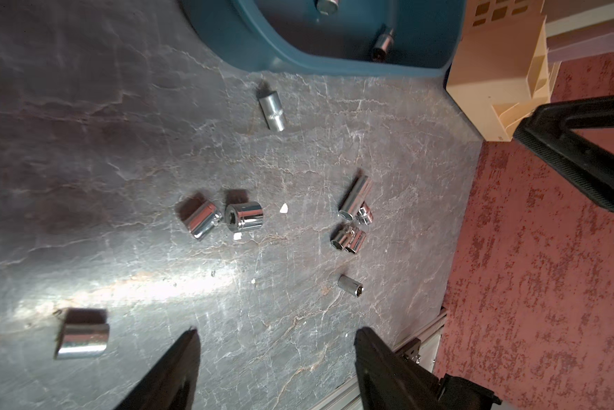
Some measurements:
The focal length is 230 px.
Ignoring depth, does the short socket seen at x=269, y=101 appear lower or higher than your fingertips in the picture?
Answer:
Higher.
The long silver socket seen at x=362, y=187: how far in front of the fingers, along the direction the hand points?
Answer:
Roughly 17.5 centimeters.
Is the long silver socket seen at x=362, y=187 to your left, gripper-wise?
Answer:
No.
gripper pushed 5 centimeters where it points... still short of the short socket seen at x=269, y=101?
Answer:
Yes.
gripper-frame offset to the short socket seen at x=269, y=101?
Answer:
Left by 0.5 centimeters / up by 7.6 centimeters / forward by 11.5 centimeters.
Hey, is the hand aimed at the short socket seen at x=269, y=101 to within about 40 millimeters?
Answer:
No.
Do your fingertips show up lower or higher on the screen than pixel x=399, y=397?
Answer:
Higher.
